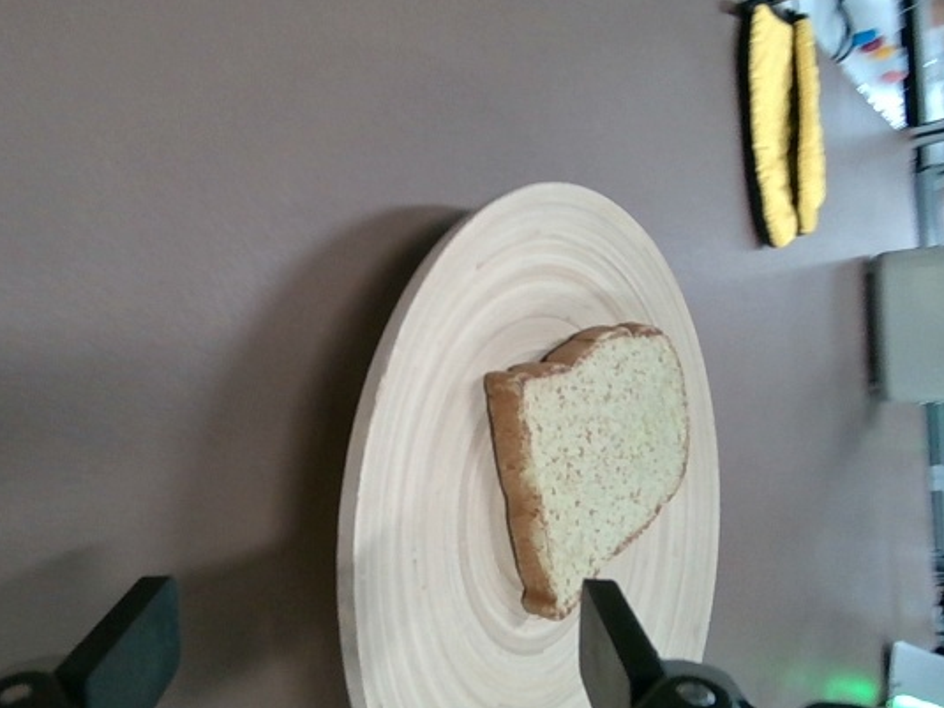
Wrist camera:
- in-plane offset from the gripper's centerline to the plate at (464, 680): Right by 0.027m; down by 0.076m
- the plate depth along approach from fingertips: 0.104m
